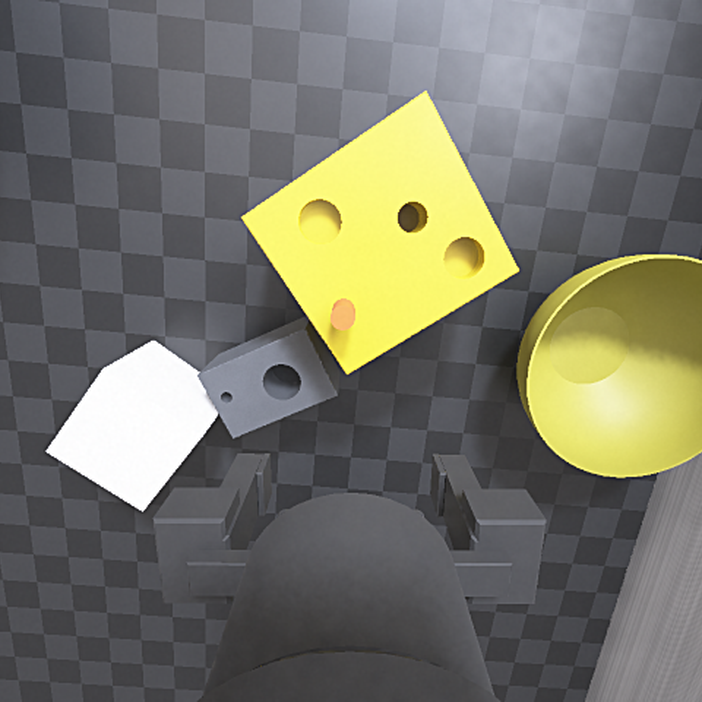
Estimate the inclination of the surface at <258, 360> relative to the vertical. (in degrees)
~89°
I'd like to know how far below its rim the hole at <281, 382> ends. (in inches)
~1.1 inches
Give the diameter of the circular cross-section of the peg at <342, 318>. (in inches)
~0.4 inches
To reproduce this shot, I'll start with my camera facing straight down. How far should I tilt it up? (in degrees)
~16°
